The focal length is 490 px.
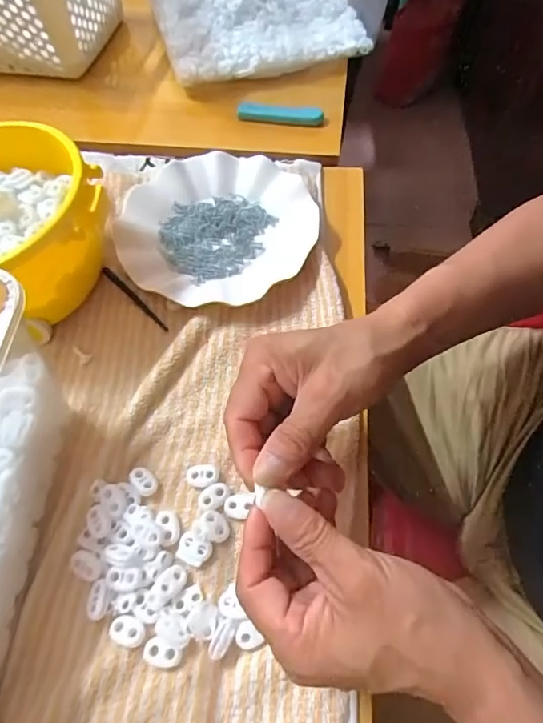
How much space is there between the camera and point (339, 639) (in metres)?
0.23

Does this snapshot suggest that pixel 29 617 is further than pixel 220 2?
No

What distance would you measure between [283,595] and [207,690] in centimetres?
9.8

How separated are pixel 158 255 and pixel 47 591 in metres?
0.27

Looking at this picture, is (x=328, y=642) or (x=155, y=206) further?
(x=155, y=206)

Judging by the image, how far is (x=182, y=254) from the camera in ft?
1.48

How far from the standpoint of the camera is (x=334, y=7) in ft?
2.11

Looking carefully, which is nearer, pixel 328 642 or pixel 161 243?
pixel 328 642

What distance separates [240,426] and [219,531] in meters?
0.10

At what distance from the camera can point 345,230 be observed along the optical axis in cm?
54.4

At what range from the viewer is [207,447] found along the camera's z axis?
0.37 m

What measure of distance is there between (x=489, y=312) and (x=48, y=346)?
13.60 inches

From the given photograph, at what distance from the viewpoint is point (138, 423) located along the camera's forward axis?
372 millimetres

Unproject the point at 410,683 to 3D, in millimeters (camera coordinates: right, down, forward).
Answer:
(62, 140, 224)

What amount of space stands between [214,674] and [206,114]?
55.4cm

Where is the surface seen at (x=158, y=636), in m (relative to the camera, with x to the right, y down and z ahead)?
(-0.067, 0.163, 0.310)

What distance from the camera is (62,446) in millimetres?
356

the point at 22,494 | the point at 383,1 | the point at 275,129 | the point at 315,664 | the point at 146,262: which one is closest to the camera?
the point at 315,664

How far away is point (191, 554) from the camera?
332 mm

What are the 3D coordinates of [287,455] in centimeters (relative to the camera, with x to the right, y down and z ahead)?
(0.9, 4.9, 26.6)

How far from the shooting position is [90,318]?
0.42m

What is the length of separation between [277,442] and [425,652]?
11.6 centimetres

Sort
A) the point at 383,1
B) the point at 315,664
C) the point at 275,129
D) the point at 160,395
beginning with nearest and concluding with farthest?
the point at 315,664, the point at 160,395, the point at 275,129, the point at 383,1
